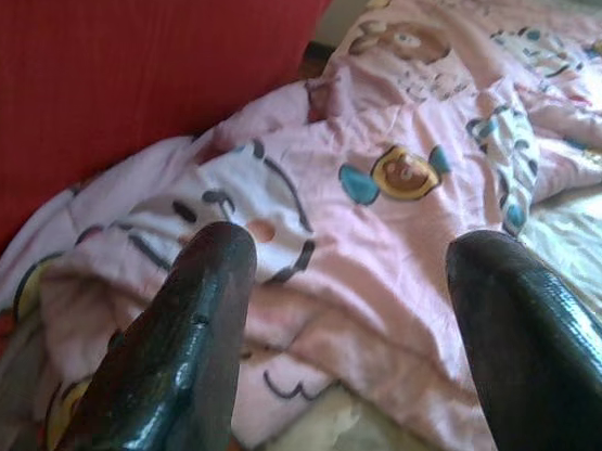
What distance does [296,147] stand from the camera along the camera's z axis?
43.0 centimetres

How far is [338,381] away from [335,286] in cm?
7.1

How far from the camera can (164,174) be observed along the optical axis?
0.433m

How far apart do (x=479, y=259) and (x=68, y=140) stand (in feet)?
1.127

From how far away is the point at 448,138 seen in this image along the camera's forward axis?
1.667 ft

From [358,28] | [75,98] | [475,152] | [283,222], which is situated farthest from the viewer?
[358,28]

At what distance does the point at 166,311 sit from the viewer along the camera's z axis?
0.218 feet

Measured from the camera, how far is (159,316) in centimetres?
6.6

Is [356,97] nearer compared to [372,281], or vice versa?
[372,281]

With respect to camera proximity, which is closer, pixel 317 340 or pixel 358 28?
pixel 317 340

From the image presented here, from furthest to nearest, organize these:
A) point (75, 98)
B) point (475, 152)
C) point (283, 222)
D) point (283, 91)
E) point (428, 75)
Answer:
point (428, 75) > point (283, 91) > point (475, 152) > point (283, 222) > point (75, 98)

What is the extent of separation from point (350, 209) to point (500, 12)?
85.0 cm

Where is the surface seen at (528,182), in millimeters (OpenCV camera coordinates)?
(267, -50, 499)

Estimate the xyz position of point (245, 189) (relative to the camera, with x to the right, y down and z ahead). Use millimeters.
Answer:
(-47, -31, 379)

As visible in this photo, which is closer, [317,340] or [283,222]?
[317,340]

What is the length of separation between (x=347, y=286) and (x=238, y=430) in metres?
0.131

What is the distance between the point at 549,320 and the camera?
0.062m

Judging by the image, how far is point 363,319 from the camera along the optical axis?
33.8 centimetres

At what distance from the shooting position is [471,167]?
482 mm

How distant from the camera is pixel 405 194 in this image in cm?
43.2

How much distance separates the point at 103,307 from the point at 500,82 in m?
0.588

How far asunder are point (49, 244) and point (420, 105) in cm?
43.4

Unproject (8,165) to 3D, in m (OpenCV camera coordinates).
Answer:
(-0.197, -0.040, 0.302)
